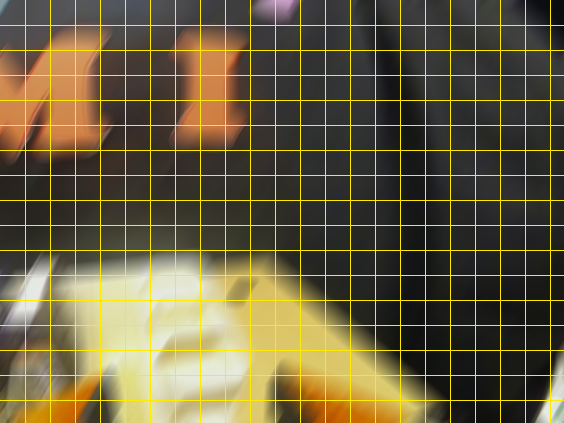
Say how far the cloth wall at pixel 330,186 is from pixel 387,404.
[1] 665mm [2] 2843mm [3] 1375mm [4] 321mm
[1]
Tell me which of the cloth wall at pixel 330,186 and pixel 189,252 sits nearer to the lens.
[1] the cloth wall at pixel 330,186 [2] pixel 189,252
[2]
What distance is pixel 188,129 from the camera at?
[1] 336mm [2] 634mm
[2]
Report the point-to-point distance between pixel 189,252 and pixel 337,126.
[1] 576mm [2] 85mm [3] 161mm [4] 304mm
[1]
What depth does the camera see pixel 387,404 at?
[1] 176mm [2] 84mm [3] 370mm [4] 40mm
[3]
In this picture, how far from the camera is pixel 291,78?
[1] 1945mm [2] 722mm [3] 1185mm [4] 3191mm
[2]
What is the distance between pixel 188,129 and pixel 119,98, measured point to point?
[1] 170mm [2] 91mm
[1]
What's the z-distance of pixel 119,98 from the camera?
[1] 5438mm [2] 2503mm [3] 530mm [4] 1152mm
[3]
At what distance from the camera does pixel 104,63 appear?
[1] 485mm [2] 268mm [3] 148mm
[1]
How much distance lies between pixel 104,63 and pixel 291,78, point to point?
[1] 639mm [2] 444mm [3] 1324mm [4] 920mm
[2]
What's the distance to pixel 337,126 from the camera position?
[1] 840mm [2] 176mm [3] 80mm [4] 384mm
[1]
